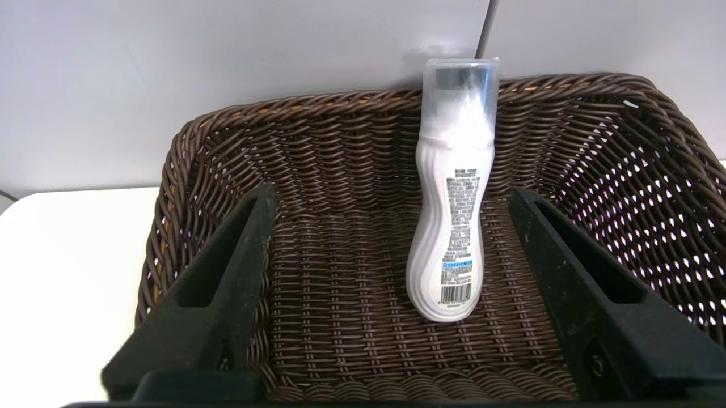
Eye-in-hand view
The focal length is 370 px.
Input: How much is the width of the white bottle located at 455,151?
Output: 3.4 cm
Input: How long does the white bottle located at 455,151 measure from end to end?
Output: 15.4 cm
